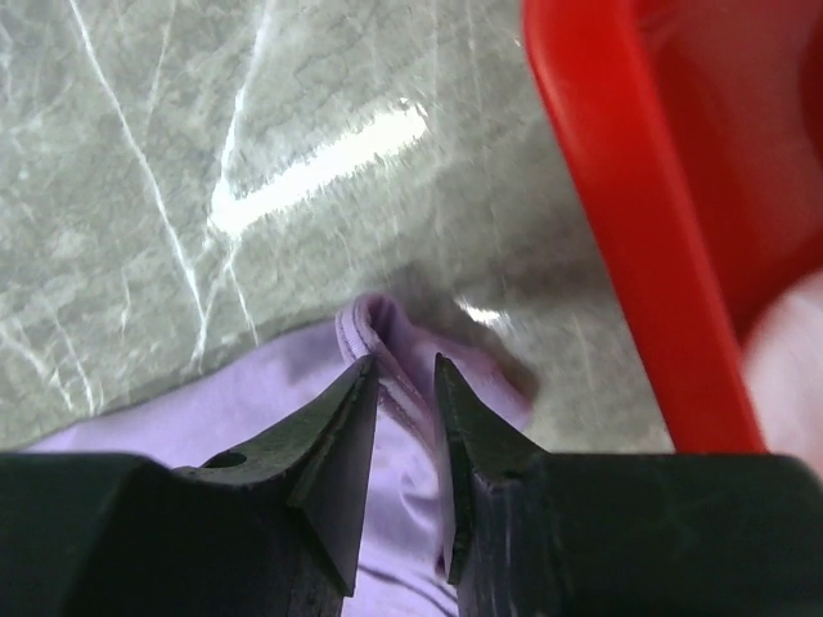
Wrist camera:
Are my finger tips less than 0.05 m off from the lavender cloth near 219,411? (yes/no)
No.

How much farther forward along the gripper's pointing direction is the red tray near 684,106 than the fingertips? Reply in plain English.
Looking down the gripper's axis, the fingertips are behind the red tray by 0.040 m.

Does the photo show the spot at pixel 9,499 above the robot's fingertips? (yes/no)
No.

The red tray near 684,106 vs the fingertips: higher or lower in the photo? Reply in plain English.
The red tray near 684,106 is higher in the photo.

